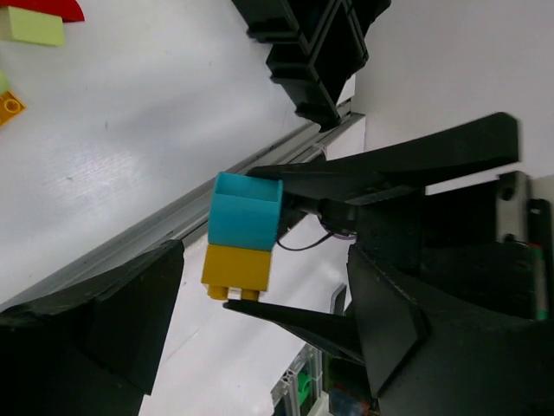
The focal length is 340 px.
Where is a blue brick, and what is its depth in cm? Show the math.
Position in the image: (245, 211)
Endpoints: (211, 207), (279, 217)
Size in the image = √((279 - 211)² + (217 - 207)²) = 69 px
Physical size ≈ 3.1 cm
Distance from the camera = focal length · physical size / size in the image = 340 · 3.1 / 69 = 15.3 cm
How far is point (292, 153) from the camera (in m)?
0.612
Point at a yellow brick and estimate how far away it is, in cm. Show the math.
Position in the image: (231, 268)
Endpoints: (203, 270), (268, 278)
Size in the image = √((268 - 203)² + (278 - 270)²) = 65 px
Physical size ≈ 3.1 cm
Distance from the camera = focal length · physical size / size in the image = 340 · 3.1 / 65 = 16.2 cm
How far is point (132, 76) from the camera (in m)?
0.324
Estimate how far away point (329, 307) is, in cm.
96.5
